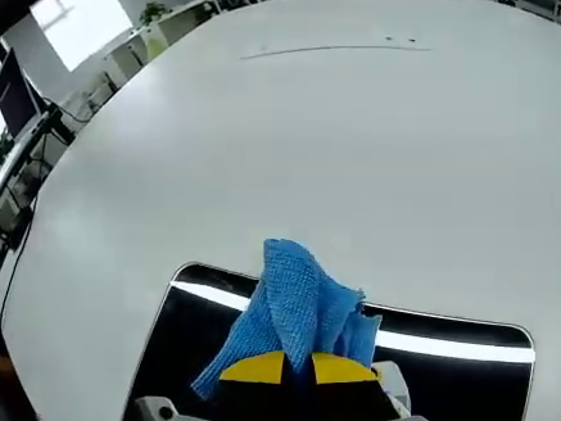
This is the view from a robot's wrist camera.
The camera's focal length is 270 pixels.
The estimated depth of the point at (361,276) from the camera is 15 cm.
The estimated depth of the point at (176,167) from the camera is 26 cm.
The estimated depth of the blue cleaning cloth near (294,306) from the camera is 11 cm.
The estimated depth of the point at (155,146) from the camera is 30 cm.
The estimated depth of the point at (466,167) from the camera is 17 cm.
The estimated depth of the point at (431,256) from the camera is 14 cm.
